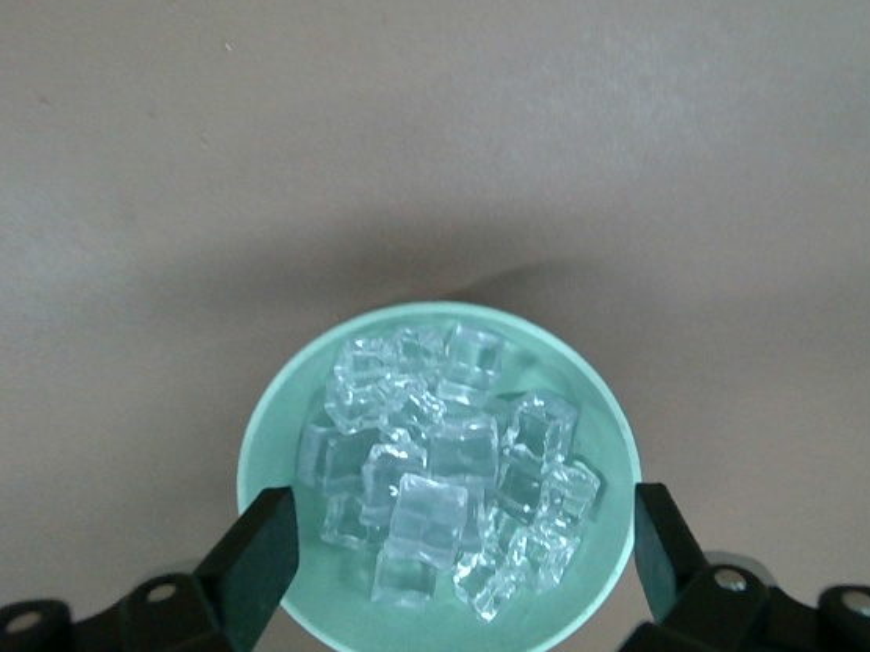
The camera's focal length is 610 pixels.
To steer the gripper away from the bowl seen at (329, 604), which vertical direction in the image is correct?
Up.
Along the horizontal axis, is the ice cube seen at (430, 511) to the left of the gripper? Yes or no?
Yes.
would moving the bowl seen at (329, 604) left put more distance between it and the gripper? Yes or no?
Yes.
